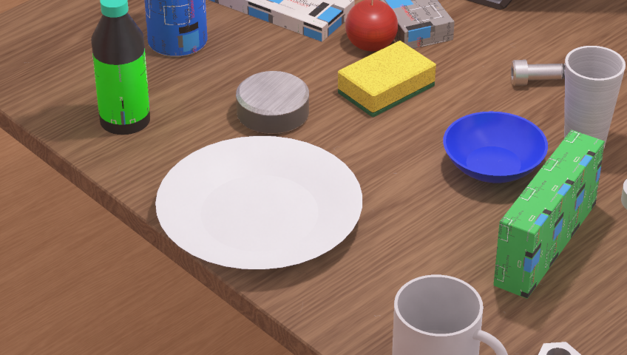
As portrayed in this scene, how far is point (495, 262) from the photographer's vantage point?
1634mm

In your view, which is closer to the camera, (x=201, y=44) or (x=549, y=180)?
(x=549, y=180)

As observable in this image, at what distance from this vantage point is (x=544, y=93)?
1.915 metres

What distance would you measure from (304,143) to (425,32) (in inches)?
10.56

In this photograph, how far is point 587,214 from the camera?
1740 millimetres

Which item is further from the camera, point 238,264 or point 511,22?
point 511,22

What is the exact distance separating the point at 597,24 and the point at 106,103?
63.7 centimetres

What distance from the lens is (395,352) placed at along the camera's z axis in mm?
1548

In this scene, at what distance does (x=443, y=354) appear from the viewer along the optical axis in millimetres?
1508

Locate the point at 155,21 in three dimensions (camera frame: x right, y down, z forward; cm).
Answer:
(-19.1, -18.8, 194.4)

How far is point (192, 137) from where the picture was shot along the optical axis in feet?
6.065

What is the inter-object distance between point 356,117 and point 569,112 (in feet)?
0.824

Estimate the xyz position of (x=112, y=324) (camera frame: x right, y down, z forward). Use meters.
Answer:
(-0.322, 0.235, 2.574)

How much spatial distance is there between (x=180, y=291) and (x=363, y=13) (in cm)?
83.5

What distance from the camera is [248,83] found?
73.65 inches

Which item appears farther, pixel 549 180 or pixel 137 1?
pixel 137 1

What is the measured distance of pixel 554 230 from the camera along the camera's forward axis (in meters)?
1.642
